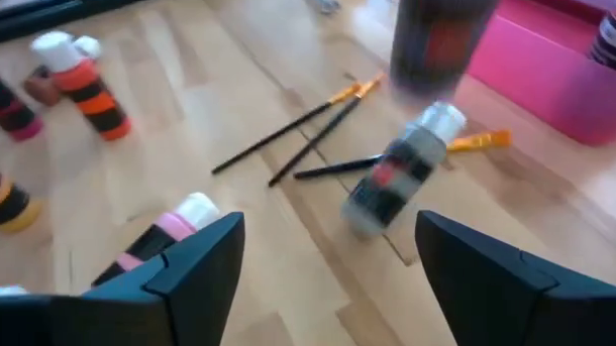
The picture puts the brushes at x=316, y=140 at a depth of 30cm.
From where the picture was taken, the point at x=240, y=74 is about 38cm away.
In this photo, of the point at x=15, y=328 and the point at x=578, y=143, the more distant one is the point at x=578, y=143.
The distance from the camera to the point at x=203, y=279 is 7cm.
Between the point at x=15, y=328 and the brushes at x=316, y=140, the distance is 27cm.
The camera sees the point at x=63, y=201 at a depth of 28cm.
